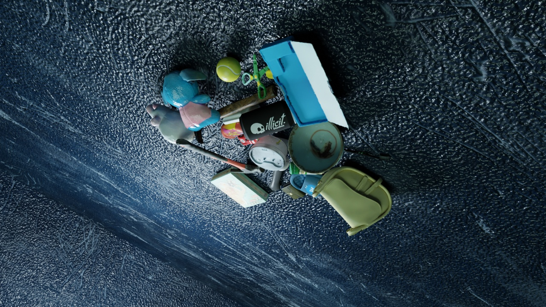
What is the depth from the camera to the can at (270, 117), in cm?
109.0
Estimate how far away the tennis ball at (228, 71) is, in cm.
103.6
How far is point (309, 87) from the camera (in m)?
0.929
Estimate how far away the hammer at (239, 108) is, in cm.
115.8
